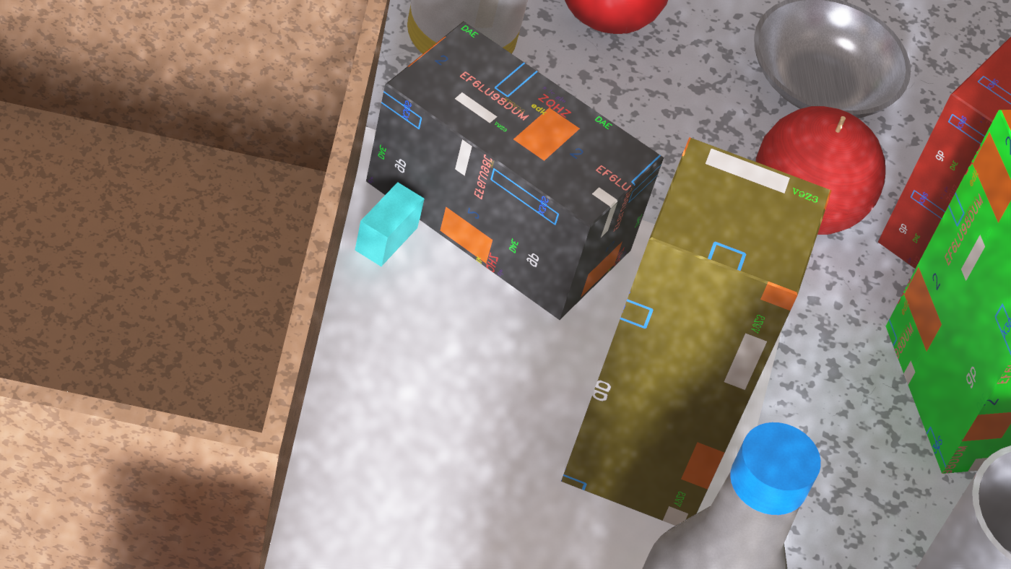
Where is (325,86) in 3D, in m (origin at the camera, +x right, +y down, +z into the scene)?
(-0.091, -0.100, 1.102)

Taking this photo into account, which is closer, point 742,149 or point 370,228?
point 370,228

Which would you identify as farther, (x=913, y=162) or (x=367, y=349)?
(x=913, y=162)

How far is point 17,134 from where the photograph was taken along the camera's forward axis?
1130 mm

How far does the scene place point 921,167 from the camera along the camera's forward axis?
3.762ft

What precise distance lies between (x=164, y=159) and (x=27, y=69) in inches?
3.27

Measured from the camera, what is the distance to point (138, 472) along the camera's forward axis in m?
0.862

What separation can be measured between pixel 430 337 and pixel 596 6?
0.781 ft

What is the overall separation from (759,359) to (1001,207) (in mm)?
165

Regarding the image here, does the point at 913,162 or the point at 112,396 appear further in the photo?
the point at 913,162

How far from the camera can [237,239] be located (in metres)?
1.114

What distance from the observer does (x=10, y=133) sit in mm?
1130

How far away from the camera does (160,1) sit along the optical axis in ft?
3.514

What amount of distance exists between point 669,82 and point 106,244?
1.127 ft

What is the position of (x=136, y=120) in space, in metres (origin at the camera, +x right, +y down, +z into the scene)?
(-0.192, -0.086, 1.140)

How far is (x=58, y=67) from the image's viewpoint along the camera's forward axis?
3.664 feet

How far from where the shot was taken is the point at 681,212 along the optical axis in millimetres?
926
